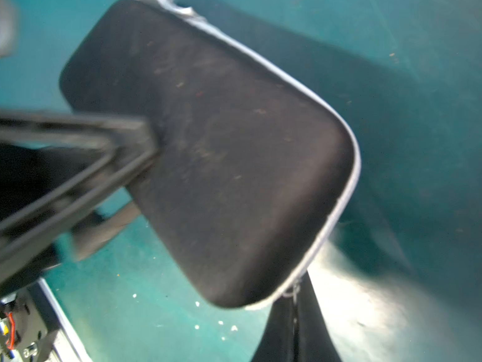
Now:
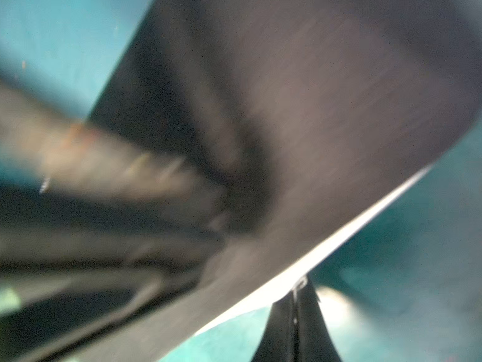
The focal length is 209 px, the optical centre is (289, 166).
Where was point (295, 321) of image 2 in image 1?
on the gripper
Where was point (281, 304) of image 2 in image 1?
on the gripper
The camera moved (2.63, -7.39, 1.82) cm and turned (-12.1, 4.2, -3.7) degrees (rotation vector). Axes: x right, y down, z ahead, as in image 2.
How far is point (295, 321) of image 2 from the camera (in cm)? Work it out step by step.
Match in image 1: it moves with the camera, so can't triangulate
Depth: about 6.9 cm
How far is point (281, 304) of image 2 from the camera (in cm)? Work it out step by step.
Match in image 1: it moves with the camera, so can't triangulate
Depth: about 7.3 cm
